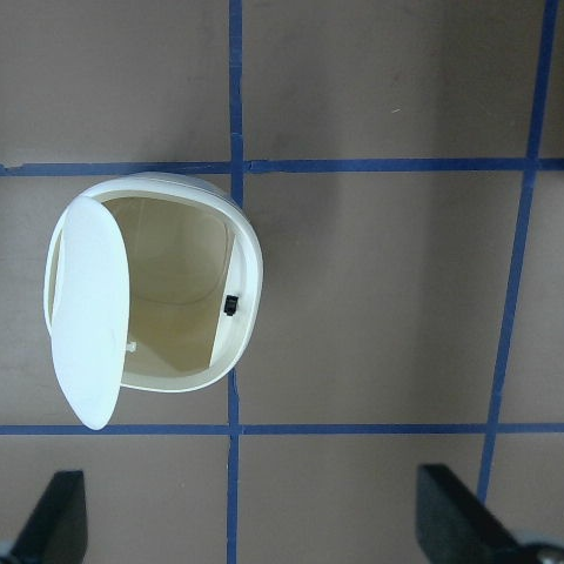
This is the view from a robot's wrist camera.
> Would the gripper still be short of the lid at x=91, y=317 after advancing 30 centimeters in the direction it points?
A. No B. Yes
A
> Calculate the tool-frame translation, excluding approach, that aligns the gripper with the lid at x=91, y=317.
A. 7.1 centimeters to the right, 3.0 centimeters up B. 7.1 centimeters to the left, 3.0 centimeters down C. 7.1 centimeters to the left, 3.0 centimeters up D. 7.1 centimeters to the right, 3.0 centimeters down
C
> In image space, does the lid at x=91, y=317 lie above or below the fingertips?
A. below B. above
B
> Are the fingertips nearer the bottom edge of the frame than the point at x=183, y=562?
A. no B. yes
A
